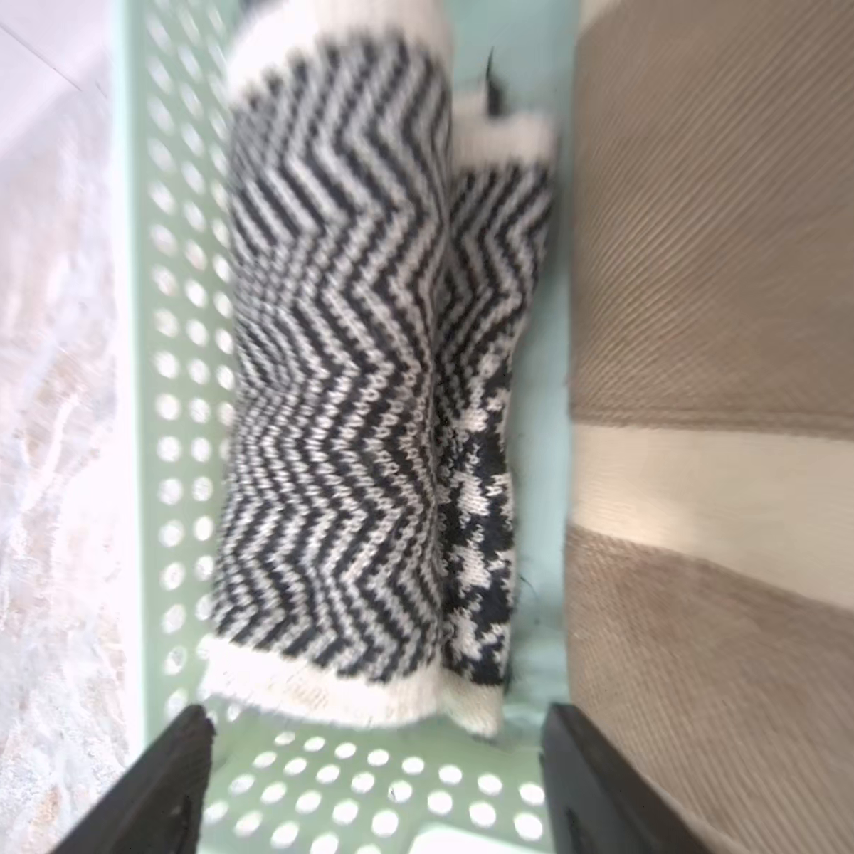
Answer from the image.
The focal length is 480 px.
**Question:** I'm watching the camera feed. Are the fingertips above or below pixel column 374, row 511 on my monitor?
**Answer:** below

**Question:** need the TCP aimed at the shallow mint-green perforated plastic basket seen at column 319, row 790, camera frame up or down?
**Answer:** down

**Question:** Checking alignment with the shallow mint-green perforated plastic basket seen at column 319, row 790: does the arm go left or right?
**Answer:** left

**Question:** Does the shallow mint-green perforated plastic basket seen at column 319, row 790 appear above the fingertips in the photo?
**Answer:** no

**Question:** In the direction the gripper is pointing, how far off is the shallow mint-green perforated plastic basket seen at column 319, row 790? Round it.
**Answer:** 4cm

